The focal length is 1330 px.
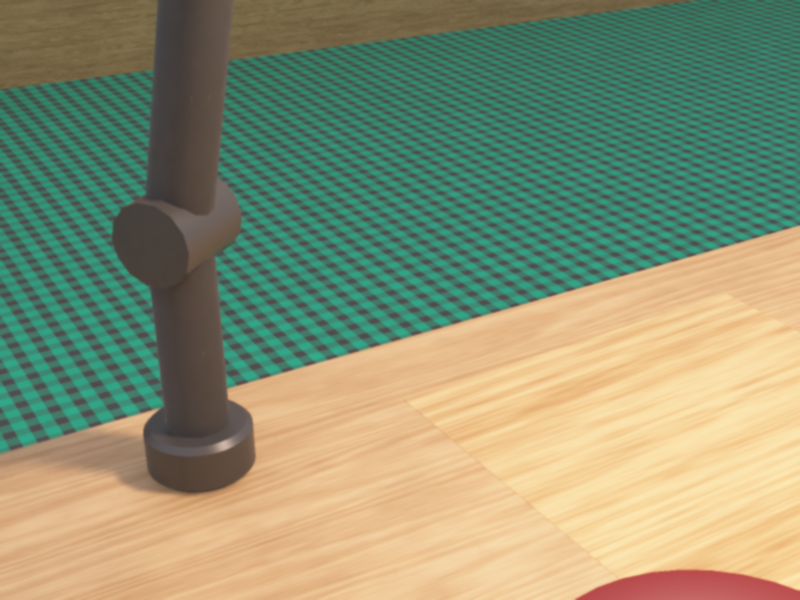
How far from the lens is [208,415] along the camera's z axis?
2.831 ft

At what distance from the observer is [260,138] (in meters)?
3.34

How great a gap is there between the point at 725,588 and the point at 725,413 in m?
0.21

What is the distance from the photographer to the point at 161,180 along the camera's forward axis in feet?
2.58

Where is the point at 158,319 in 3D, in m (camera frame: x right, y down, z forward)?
(-0.152, 0.012, 0.836)

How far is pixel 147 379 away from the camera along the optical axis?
226.4cm

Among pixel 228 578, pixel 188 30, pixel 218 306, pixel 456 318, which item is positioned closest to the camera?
pixel 188 30

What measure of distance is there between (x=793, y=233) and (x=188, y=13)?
0.70 m

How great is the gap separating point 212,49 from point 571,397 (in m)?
0.39

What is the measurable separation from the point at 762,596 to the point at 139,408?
1.56 m

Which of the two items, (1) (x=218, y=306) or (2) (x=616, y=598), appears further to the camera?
(1) (x=218, y=306)

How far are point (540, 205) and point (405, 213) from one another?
298 millimetres

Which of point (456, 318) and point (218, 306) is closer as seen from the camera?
point (218, 306)

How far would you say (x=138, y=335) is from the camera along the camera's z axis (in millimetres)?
2408

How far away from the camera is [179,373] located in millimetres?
846

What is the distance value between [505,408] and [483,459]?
0.07 metres

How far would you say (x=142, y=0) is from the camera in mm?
3793

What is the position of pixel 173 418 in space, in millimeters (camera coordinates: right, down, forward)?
(-147, 77, 865)

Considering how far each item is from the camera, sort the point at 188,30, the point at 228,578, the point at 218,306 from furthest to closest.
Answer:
1. the point at 218,306
2. the point at 228,578
3. the point at 188,30

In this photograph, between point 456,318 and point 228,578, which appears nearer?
point 228,578

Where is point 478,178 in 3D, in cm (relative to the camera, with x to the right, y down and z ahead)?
(18.1, -28.0, 306.7)

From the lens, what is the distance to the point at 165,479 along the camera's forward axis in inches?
34.24

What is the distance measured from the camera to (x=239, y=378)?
226.1 cm
